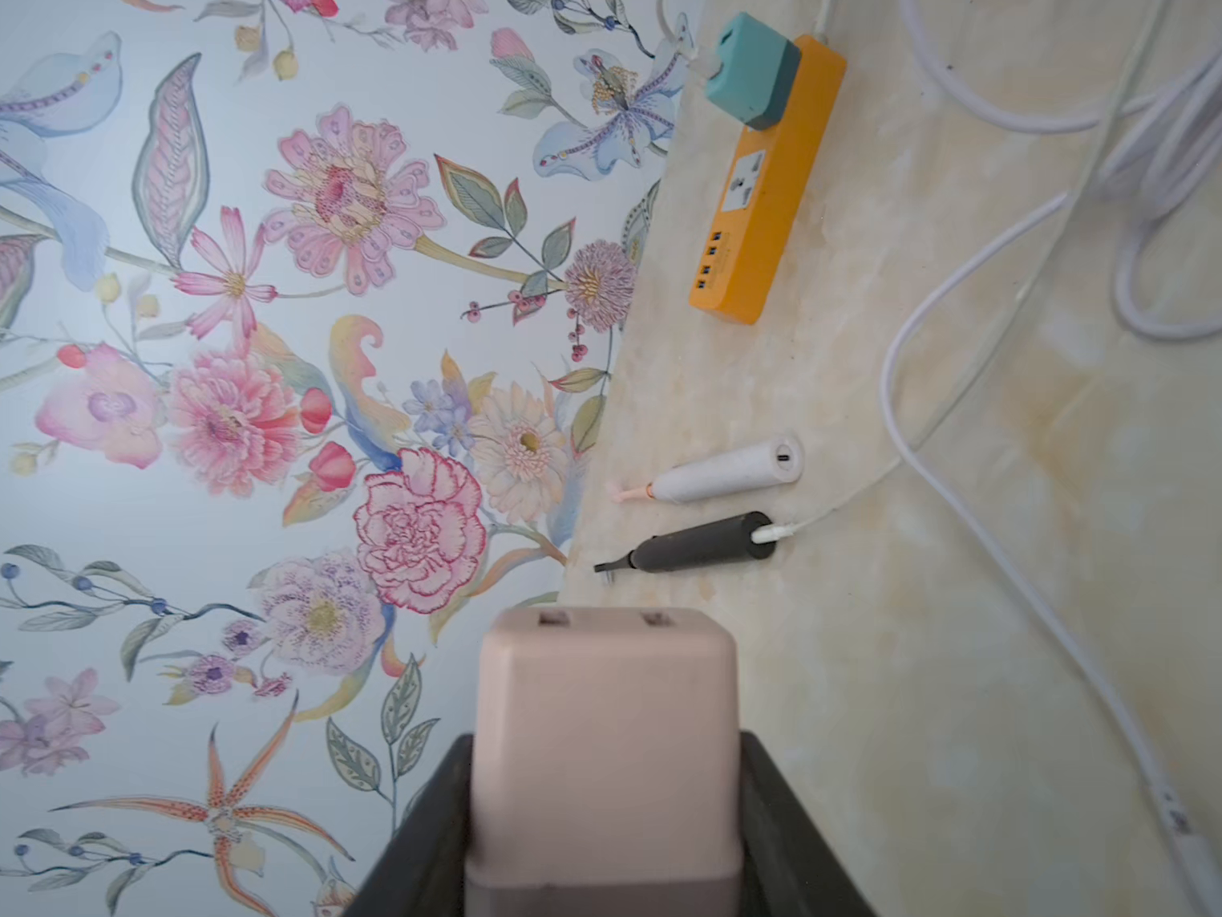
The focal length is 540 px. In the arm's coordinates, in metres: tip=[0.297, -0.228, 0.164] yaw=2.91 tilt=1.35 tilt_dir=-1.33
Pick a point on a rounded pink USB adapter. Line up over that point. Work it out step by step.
Rounded pink USB adapter: pixel (600, 740)
Spot straight below the gripper: (1102, 793)
Offset right in the picture ~ 0.019 m (measured parallel to the ground, though from here the point appears left of the landing spot)
Offset up in the picture ~ 0.000 m
Picture right, in the arm's axes = (cos(yaw), sin(yaw)) = (cos(2.91), sin(2.91)) = (-0.973, 0.230)
Picture up, in the arm's axes = (-sin(yaw), cos(yaw)) = (-0.230, -0.973)
Move = offset right * picture right + offset up * picture up = 0.019 * (-0.973, 0.230) + 0.000 * (-0.230, -0.973) = (-0.018, 0.004) m
Target = tip + move = (0.297, -0.228) + (-0.018, 0.004) = (0.279, -0.224) m
Distance to move = sqrt((-0.018)**2 + 0.004**2) = 0.018 m
Lined up before moving (within 0.02 m)? 0.018 < 0.02, so yes
